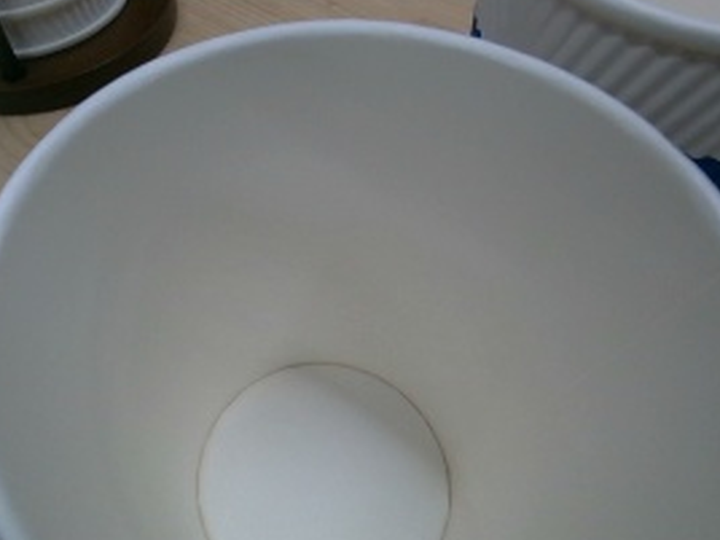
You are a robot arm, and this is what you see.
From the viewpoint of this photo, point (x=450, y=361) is 0.109 m away.
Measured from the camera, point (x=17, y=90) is 0.182 m away.
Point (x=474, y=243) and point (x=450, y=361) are 0.028 m apart.
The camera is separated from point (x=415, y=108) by 0.078 m.
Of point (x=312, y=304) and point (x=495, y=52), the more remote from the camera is point (x=312, y=304).
